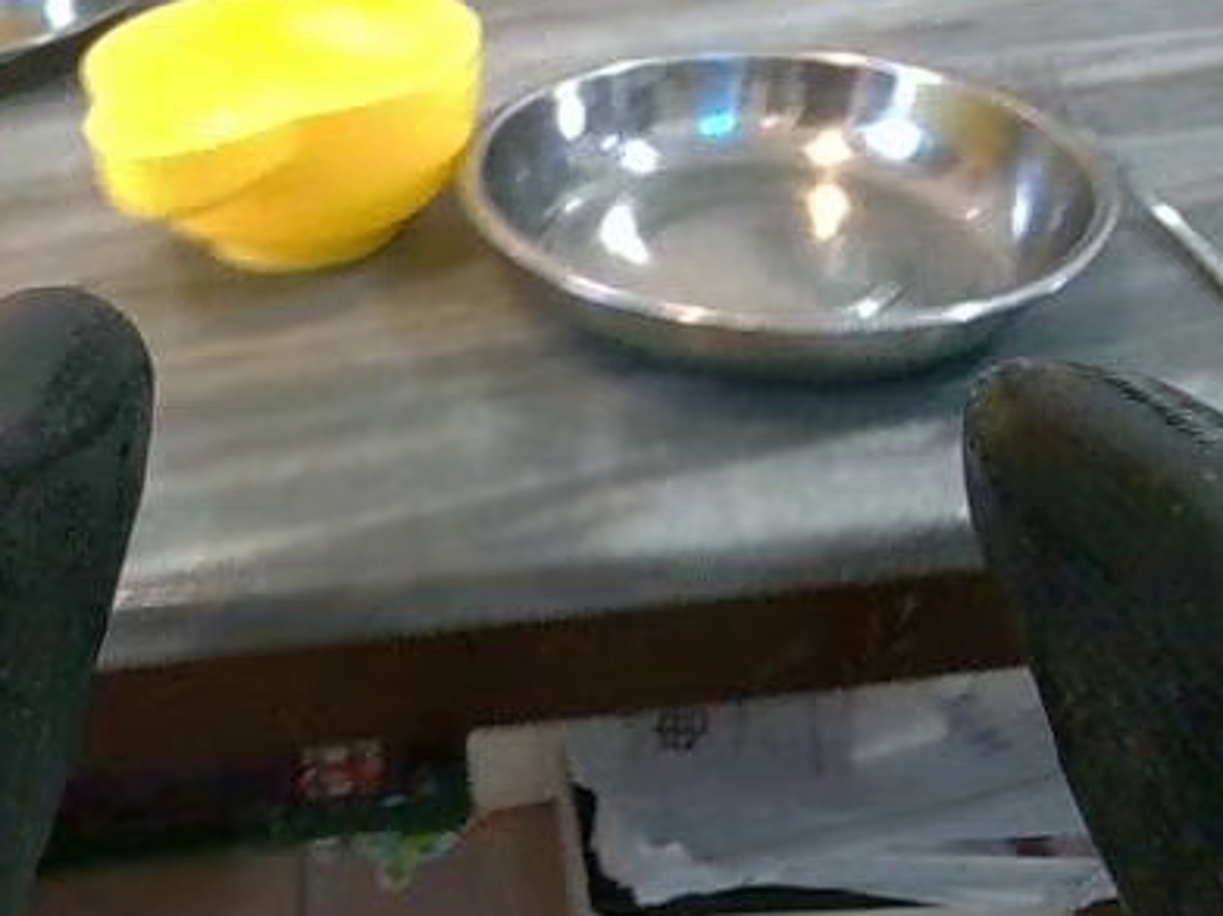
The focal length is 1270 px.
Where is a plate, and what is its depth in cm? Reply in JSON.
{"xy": [799, 211], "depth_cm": 35.3}
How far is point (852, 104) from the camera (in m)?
0.37
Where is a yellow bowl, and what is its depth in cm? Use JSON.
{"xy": [292, 110], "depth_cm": 30.1}
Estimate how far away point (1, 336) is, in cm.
8.7
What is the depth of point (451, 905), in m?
0.93
